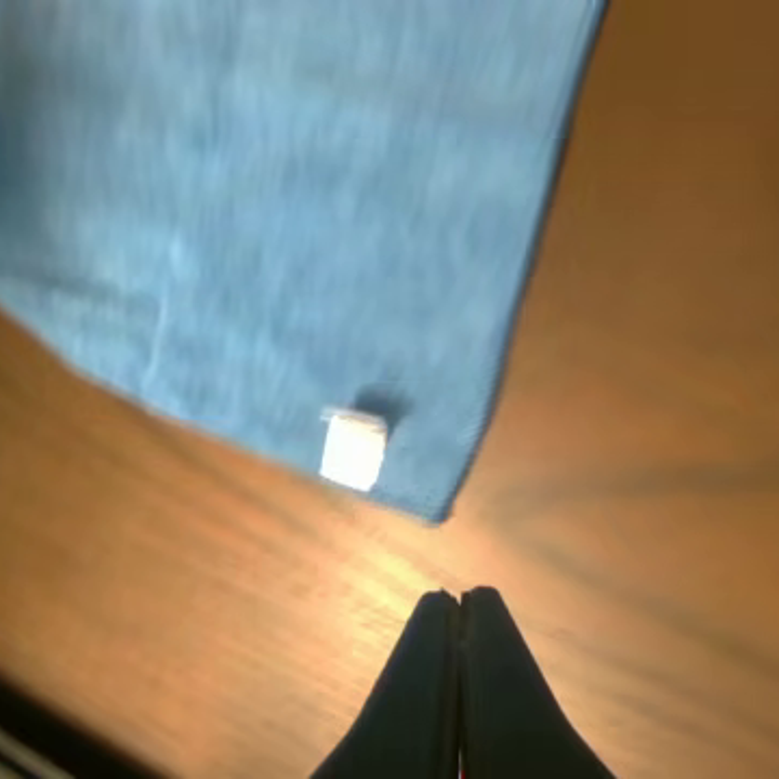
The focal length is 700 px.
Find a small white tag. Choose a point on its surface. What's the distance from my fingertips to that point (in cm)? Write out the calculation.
Where the fingertips would meet: at (448, 644), depth ≈ 9.5 cm
Small white tag: at (358, 431), depth ≈ 25.7 cm
Forward = object depth - fingertip depth = 25.7 - 9.5 = 16.2 cm
Right of the fingertips ≈ -3.3 cm
Down from the fingertips ≈ -1.8 cm
Straight-line distance = √(forward² + right² + down²) = √(16.2² + (-3.3)² + (-1.8)²) = 16.6 cm
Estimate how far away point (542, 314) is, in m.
0.235
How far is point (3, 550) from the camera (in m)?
0.326
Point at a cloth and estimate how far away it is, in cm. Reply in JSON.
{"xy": [232, 180], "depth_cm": 27.8}
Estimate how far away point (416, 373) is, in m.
0.249
